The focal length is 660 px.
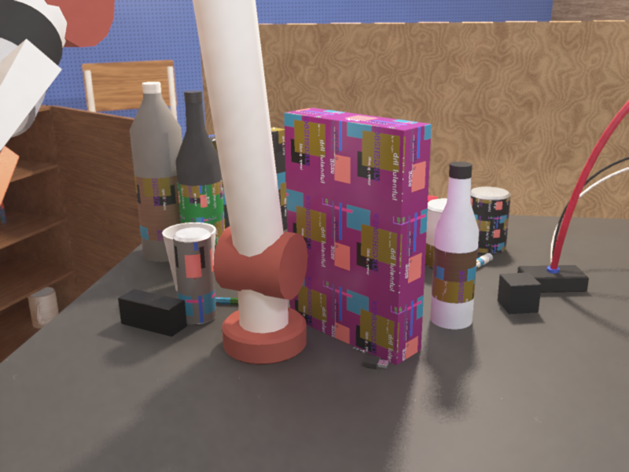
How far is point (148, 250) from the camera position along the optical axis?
1.187 m

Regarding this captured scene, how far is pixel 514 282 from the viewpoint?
96.8 cm

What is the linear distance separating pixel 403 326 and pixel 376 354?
2.36 inches

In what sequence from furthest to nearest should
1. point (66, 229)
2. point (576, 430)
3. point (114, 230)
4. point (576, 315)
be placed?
point (66, 229) → point (114, 230) → point (576, 315) → point (576, 430)

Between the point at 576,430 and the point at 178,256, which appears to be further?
the point at 178,256

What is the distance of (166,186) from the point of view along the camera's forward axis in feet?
3.754

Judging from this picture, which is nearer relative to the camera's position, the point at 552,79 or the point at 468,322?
the point at 468,322

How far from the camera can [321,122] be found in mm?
824

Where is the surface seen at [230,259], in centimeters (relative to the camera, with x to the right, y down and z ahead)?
(-10.5, 3.0, 82.4)

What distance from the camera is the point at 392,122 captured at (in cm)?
78.7

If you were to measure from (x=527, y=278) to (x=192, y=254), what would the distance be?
49.2cm

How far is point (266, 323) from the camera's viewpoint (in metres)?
0.849

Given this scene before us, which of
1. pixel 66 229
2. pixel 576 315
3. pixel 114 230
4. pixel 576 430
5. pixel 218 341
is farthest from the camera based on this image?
pixel 66 229

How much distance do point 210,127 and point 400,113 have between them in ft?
1.568

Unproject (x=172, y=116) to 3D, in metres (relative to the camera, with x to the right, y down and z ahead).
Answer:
(-0.246, -0.206, 1.140)

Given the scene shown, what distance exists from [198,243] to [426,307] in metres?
0.355

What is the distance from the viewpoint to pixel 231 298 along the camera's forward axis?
1013mm

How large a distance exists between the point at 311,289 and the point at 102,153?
1.038 meters

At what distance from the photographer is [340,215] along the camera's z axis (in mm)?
841

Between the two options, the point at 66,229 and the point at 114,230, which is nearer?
the point at 114,230

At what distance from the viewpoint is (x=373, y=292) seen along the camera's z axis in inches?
32.89

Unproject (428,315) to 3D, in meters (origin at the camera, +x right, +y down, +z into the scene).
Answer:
(0.168, 0.117, 0.972)

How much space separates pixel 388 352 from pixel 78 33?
51.8 cm
